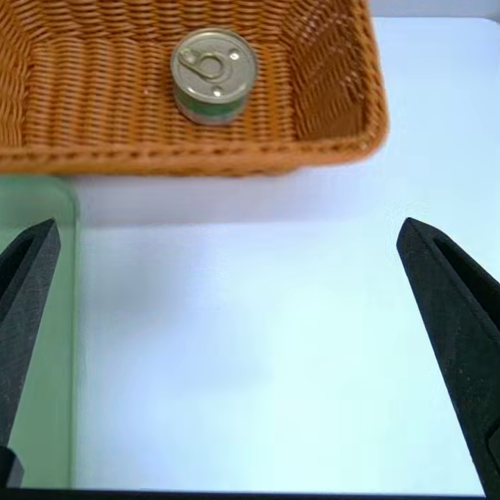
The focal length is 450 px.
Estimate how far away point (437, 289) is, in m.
0.099
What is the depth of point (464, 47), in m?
0.424
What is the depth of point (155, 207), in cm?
35.8
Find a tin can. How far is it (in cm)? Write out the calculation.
Location: (214, 64)
Opposite edges: (213, 28), (213, 124)
Apparent span = 124 − 28 = 96 px
Real span ≈ 7.6 cm
Distance from the camera = focal length × real span / apparent span = 450 × 7.6 / 96 = 35.6 cm
